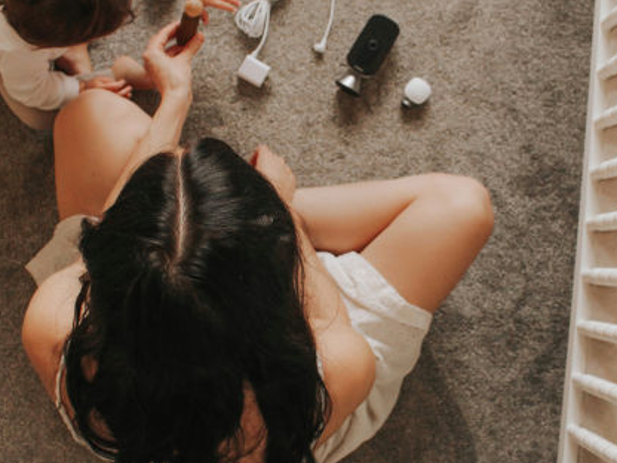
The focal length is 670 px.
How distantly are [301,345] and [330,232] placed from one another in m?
0.35

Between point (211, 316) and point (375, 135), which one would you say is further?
point (375, 135)

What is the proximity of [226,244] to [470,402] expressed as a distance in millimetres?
730

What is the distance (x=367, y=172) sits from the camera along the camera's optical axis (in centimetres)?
122

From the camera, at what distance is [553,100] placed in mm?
1218

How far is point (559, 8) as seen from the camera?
4.03 feet

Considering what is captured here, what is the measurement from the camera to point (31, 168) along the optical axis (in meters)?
1.24

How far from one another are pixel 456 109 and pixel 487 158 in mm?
107

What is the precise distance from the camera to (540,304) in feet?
3.91

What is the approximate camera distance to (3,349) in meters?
1.20

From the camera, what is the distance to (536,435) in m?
1.18

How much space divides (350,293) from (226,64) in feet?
1.73

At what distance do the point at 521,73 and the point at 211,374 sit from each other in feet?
2.82

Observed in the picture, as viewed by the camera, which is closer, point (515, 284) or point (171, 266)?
point (171, 266)

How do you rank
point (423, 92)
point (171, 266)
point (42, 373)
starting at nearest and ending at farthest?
1. point (171, 266)
2. point (42, 373)
3. point (423, 92)

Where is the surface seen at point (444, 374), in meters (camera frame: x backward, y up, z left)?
(-1.19, -0.25, -0.24)

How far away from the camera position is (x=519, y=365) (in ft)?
3.89

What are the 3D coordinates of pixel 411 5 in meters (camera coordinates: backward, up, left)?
(-1.23, 0.42, -0.19)

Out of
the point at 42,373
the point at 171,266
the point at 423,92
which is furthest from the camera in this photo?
the point at 423,92

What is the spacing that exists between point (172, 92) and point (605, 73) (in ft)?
2.23

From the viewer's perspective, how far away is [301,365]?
721 mm

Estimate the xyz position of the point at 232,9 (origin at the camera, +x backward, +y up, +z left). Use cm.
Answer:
(-117, 39, 13)
